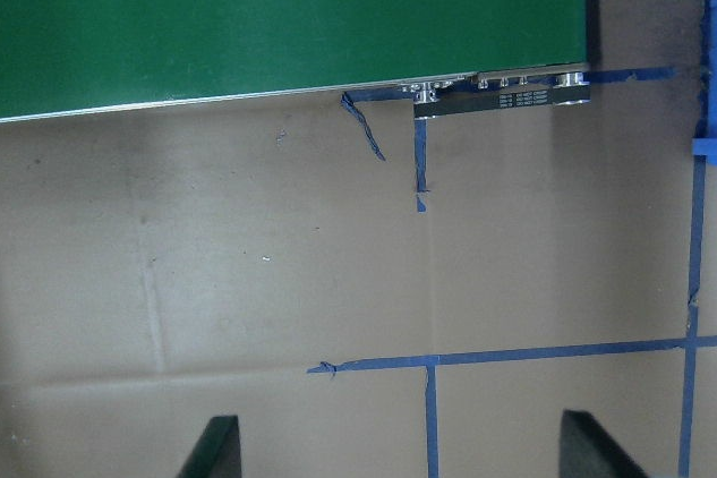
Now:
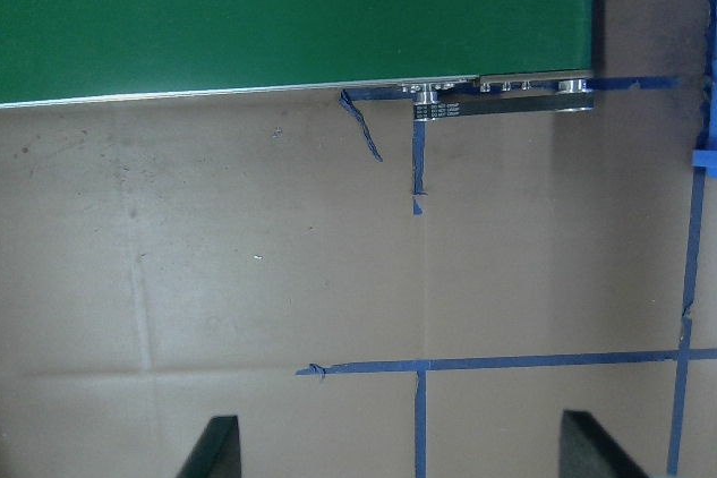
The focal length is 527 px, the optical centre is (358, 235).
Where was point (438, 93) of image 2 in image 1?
[437, 91]
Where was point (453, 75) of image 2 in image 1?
[453, 73]
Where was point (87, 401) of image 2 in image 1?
[104, 405]
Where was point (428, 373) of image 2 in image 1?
[438, 367]
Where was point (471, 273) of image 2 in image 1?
[477, 268]
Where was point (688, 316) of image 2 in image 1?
[694, 304]
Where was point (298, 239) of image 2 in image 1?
[305, 240]
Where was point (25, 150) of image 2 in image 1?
[37, 161]
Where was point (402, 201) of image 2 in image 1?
[406, 199]
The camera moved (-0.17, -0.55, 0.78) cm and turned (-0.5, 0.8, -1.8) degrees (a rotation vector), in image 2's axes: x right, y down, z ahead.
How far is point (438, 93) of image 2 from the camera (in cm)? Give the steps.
Match in image 1: (437, 91)
Lens distortion: small
Without the rotation = (437, 91) rotated by (0.5, -0.8, 1.8) degrees = (434, 89)
Disparity in x = 434 - 438 = -4 px, too small to triangulate
Estimated depth ~ 38.7 cm
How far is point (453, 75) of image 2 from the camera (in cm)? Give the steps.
Match in image 1: (453, 73)
Lens distortion: small
Without the rotation = (453, 73) rotated by (0.5, -0.8, 1.8) degrees = (451, 71)
Disparity in y = 71 - 75 = -4 px, too small to triangulate
Estimated depth ~ 36.0 cm
